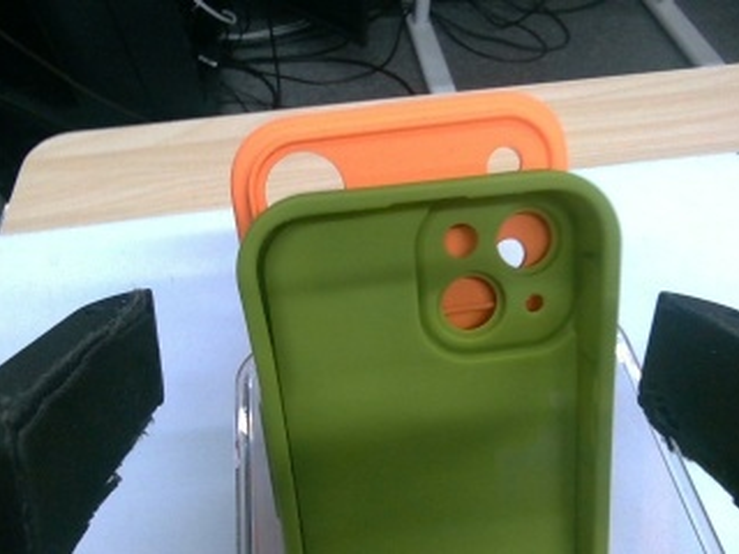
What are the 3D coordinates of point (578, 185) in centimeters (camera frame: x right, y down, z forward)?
(4.1, -1.8, 10.0)

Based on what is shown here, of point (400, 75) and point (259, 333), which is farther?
point (400, 75)

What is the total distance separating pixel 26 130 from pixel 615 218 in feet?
4.12

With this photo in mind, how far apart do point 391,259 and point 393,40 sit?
5.106ft

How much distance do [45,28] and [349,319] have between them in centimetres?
116.4

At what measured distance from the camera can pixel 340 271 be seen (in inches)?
4.19

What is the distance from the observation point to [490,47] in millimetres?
1485

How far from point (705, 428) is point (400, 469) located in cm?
6.5

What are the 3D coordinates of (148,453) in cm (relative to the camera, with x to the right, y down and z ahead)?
(-8.5, 6.8, 19.0)

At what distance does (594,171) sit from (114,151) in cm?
27.7

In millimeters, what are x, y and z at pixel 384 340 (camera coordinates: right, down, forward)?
(3, 14, 112)

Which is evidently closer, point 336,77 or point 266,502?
point 266,502

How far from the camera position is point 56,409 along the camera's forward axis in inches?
2.33

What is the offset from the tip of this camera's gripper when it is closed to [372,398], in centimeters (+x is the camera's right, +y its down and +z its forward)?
(-0.6, 2.0, 0.2)

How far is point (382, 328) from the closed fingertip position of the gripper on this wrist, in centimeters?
0.6

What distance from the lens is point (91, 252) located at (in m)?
0.24

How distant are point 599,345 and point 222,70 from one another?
1.51 metres

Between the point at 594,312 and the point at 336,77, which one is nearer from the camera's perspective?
the point at 594,312

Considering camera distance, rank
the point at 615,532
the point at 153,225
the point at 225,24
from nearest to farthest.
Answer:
the point at 615,532
the point at 153,225
the point at 225,24

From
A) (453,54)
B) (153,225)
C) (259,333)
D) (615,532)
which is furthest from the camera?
(453,54)

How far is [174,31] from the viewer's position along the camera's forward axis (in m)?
1.06

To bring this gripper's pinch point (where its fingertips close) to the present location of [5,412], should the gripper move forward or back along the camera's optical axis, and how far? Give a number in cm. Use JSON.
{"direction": "back", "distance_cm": 6.1}

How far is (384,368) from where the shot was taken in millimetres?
114

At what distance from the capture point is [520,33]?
1.52m

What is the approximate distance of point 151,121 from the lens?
1182 mm

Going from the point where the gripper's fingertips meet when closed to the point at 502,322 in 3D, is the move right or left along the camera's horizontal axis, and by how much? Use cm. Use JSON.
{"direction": "right", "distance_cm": 2.4}

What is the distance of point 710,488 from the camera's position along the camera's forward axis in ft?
0.58
